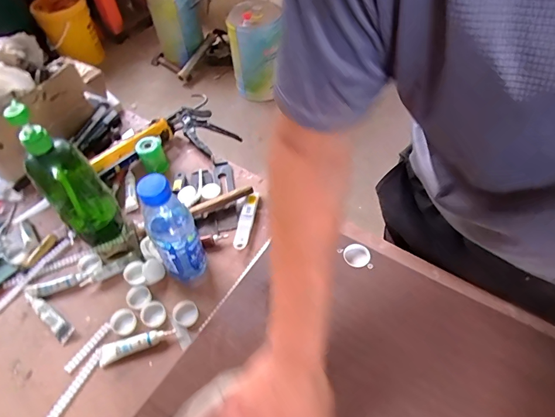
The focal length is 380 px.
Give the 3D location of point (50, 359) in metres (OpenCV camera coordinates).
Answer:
(-0.337, 0.224, 0.562)

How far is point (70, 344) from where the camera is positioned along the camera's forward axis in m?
0.574

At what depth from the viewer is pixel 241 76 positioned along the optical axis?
207.9cm

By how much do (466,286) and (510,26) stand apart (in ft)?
1.591

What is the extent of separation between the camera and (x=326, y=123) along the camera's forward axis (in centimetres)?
34.2

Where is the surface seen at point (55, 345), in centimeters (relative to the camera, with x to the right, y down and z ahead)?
(-33.7, 20.7, 57.3)

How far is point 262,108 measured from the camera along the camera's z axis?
86.95 inches

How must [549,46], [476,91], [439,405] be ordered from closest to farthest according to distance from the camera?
[549,46] → [476,91] → [439,405]

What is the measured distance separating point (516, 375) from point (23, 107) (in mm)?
711

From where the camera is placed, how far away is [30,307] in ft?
2.000

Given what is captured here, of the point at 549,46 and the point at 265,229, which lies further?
the point at 265,229

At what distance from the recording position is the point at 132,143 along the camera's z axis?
29.92 inches

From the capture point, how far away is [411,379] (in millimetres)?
445

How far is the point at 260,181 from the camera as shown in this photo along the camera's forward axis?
2.473 ft

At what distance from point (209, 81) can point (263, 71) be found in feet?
1.266

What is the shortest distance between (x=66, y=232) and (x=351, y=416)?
575mm

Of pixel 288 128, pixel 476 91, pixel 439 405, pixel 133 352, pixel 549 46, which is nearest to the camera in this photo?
pixel 549 46

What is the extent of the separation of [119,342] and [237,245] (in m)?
0.233

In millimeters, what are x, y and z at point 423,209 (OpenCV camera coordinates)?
(221, 1, 572)

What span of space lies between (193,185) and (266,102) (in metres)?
1.579

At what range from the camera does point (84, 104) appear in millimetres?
841

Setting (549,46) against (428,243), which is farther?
(428,243)

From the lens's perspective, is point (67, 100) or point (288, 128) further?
point (288, 128)
